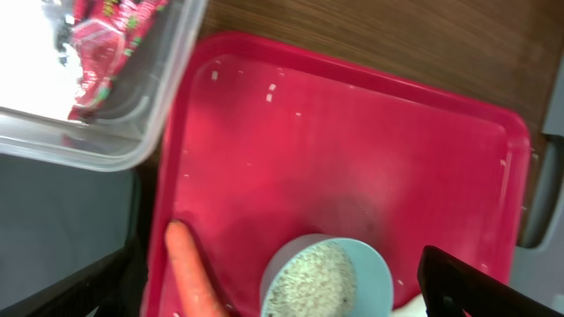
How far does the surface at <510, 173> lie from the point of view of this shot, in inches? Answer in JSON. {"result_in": 13.8}
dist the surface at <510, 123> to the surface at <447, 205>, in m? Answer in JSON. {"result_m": 0.129}
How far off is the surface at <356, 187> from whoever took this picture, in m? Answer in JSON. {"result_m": 0.284}
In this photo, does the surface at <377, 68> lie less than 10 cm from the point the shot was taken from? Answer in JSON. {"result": false}
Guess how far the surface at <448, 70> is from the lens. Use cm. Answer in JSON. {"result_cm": 31.6}
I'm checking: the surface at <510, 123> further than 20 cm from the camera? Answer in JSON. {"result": true}
